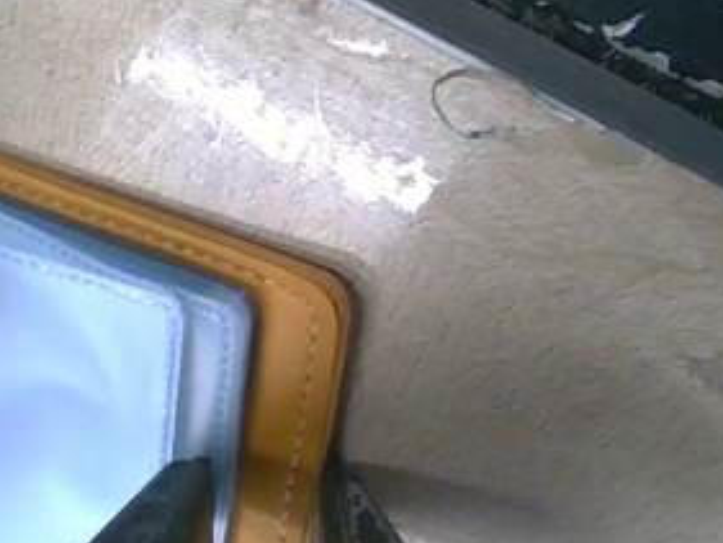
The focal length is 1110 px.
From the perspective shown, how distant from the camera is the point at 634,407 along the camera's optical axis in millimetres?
129

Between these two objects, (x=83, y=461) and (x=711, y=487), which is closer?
(x=711, y=487)

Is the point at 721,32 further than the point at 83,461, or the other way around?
the point at 83,461

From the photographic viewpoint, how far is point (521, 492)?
0.140m

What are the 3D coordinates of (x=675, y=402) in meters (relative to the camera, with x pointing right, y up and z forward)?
(0.036, -0.015, 0.126)

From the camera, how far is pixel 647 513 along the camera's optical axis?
13.4 cm

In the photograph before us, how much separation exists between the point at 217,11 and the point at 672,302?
2.42 inches

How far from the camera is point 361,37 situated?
0.124 metres

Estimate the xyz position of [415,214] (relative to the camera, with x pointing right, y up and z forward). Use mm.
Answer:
(6, 6, 130)

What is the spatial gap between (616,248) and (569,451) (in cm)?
2.8

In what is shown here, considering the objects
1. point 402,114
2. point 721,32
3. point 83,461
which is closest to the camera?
point 721,32

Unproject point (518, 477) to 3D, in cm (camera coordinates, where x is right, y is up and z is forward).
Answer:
(2.0, -2.6, 13.9)

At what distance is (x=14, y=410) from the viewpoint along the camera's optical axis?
15.7 centimetres

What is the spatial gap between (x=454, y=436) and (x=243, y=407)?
0.090ft

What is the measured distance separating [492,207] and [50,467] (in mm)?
77

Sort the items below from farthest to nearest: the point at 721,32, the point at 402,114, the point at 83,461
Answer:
the point at 83,461, the point at 402,114, the point at 721,32

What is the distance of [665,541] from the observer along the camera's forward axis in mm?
134

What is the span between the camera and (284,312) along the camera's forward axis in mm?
138

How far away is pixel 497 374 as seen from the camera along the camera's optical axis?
134 mm

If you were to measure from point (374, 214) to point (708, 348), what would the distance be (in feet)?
0.134

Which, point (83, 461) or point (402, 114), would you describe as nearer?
point (402, 114)

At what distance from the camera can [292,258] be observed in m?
0.139

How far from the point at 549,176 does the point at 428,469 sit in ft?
0.145
